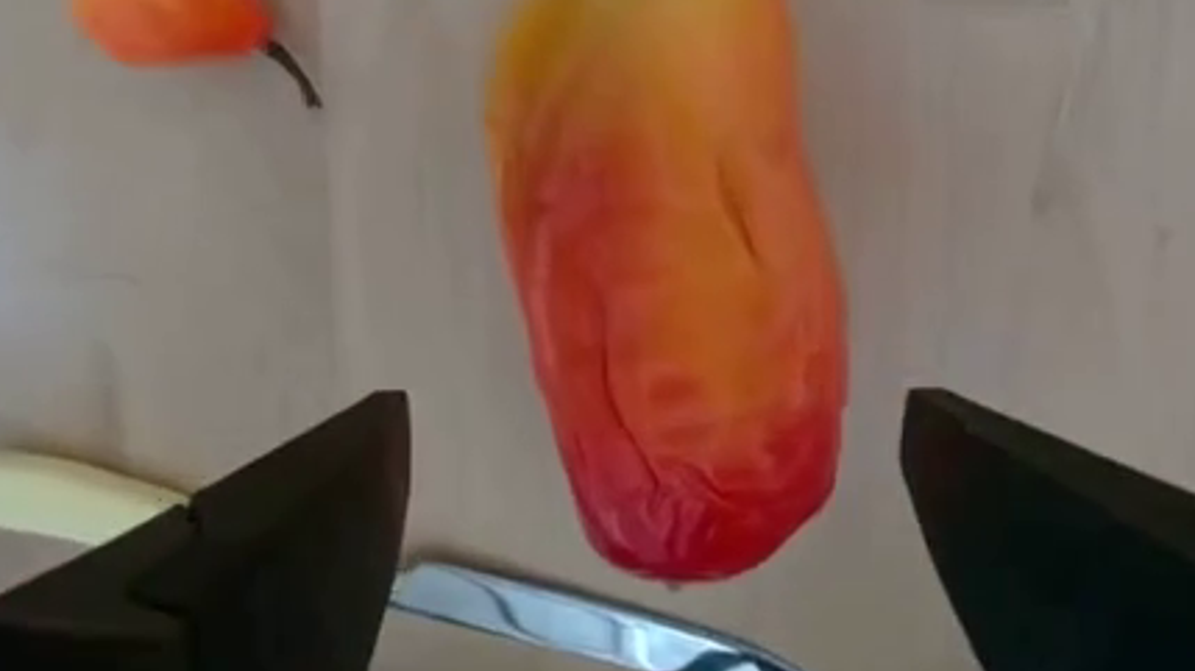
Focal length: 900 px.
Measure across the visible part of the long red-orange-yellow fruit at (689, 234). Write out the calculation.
True span ≈ 5.2 cm
Endpoints: (510, 268), (822, 210)
Apparent span = √((822 - 510)² + (268 - 210)²) = 317 px
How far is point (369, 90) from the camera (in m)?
0.187
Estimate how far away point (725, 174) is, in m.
0.133
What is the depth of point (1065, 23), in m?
0.159
